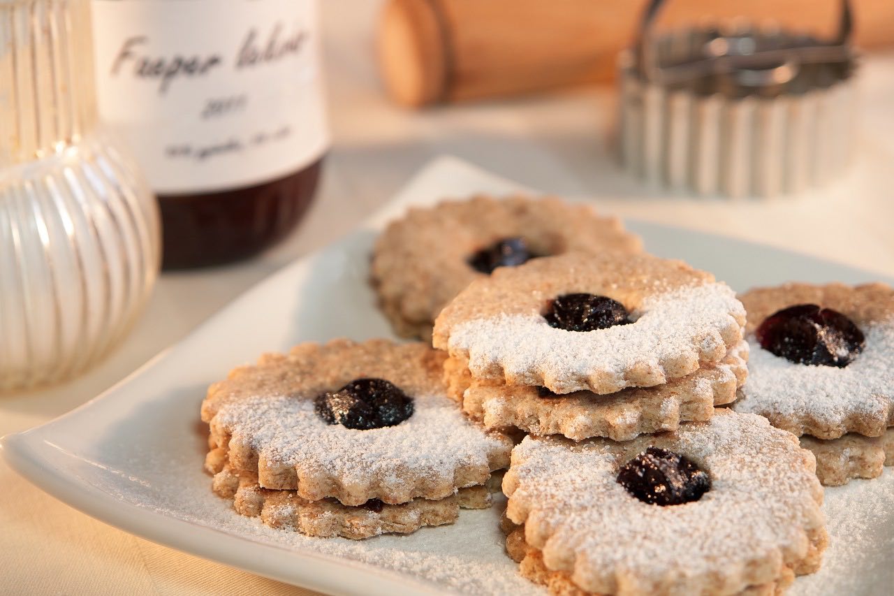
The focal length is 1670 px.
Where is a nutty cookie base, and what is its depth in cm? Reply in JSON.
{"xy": [341, 515], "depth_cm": 31.3}
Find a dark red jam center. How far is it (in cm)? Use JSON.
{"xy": [811, 335], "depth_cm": 33.7}
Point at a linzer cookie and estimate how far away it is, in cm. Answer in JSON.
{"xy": [592, 323], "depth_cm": 32.8}
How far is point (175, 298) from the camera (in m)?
0.425
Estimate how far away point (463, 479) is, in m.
0.314
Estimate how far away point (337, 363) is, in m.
0.351
